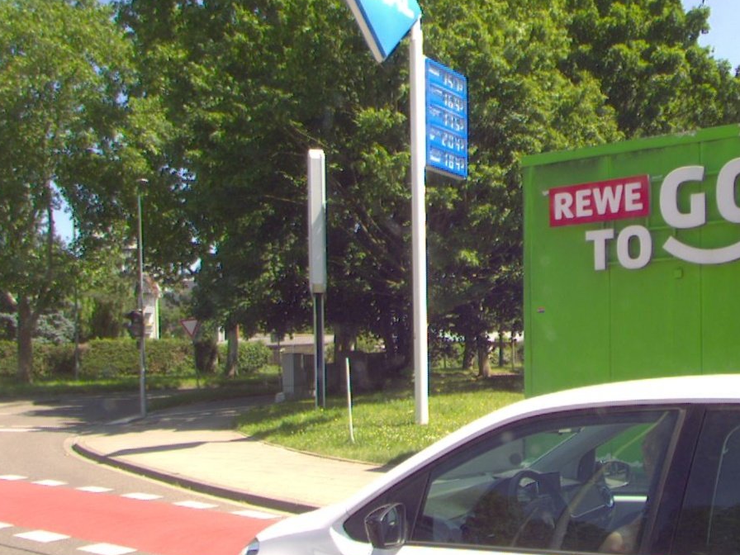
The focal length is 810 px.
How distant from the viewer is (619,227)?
370 inches

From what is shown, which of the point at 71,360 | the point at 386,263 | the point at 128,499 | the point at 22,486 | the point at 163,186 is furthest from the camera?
the point at 71,360

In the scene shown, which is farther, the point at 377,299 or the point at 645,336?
the point at 377,299

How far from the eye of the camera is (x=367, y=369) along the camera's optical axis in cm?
2913

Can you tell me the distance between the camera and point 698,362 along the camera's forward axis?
867cm

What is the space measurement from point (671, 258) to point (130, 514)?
20.9ft

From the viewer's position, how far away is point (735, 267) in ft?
27.8

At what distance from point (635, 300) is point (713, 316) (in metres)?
0.95

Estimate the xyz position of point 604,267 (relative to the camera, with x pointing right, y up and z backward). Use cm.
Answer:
(278, 13, -939)

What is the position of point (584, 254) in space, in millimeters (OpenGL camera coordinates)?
(2616, 279, -9690)

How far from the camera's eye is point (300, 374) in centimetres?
2621

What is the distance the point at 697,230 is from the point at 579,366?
209 centimetres

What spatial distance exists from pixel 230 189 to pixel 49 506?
59.1 ft

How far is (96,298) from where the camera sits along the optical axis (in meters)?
81.3

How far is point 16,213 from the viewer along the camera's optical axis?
37.8m

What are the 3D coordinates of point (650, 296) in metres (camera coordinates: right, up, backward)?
(3.25, -0.20, -9.09)

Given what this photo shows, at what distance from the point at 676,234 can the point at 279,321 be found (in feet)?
64.1

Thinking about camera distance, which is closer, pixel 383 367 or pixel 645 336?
pixel 645 336

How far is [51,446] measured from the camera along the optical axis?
16.5 metres

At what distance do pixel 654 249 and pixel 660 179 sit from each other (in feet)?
2.50

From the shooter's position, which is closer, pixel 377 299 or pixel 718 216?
pixel 718 216

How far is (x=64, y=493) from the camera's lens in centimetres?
1014

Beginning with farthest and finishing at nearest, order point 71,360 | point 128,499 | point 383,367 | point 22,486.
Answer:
point 71,360
point 383,367
point 22,486
point 128,499
